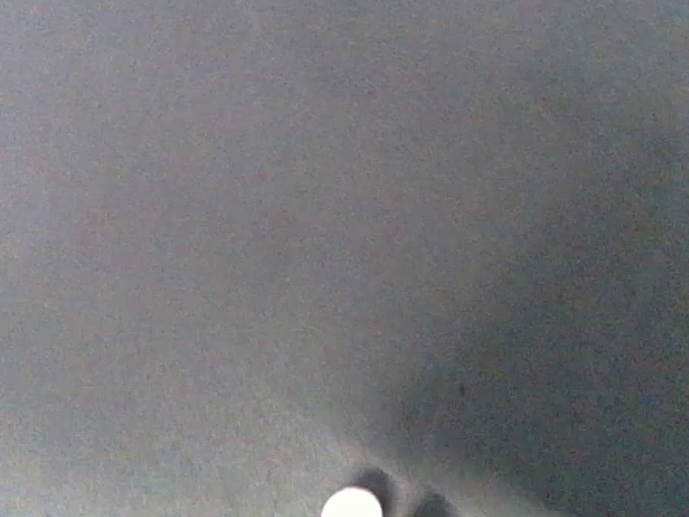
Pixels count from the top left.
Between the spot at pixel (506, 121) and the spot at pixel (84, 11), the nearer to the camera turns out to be the spot at pixel (506, 121).
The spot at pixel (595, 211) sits 5.5 in from the camera.
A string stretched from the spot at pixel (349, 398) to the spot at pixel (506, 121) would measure 2.9 in.
